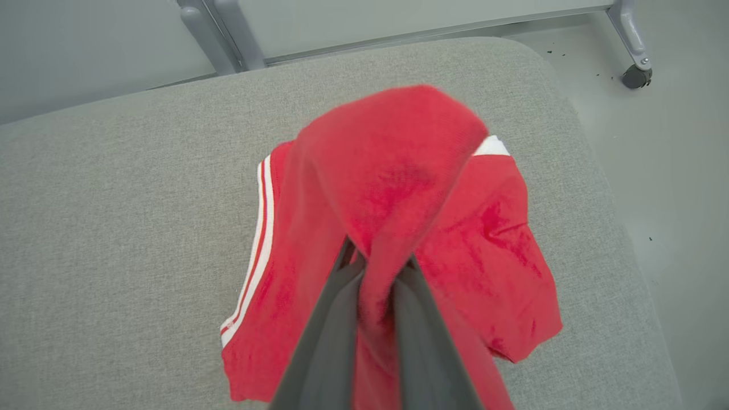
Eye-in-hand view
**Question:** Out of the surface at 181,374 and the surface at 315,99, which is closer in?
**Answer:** the surface at 181,374

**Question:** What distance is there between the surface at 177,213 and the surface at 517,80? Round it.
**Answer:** 37 centimeters

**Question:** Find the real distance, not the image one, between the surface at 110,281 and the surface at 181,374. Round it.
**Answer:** 10 centimeters

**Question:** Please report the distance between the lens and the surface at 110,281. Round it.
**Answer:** 23 centimeters

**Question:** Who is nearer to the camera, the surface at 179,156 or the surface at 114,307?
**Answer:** the surface at 114,307

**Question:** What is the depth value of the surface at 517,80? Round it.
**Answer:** 30 centimeters

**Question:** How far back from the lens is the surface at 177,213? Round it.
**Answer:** 25 centimeters

